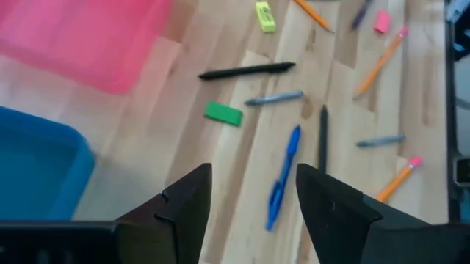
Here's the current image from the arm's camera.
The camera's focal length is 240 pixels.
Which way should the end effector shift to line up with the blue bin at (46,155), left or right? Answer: Left.
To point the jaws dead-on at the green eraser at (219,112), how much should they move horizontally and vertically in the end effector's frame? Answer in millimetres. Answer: 33 mm to the left, then 23 mm down.
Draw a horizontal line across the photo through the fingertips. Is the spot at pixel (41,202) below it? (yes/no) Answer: Yes.
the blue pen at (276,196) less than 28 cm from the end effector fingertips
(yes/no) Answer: Yes.
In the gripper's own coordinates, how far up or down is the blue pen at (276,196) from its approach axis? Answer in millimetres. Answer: 119 mm down.
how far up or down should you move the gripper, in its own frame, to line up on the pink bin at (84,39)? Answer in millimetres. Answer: 67 mm up.
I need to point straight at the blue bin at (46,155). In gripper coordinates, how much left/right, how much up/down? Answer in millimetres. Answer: 213 mm to the left, then 51 mm down.
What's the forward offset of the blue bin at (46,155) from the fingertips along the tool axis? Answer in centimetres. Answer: Approximately 13.0 cm.
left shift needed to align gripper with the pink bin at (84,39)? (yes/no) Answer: Yes.
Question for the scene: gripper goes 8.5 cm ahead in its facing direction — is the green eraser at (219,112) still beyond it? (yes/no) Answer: Yes.
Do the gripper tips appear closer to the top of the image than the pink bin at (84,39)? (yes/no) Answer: No.
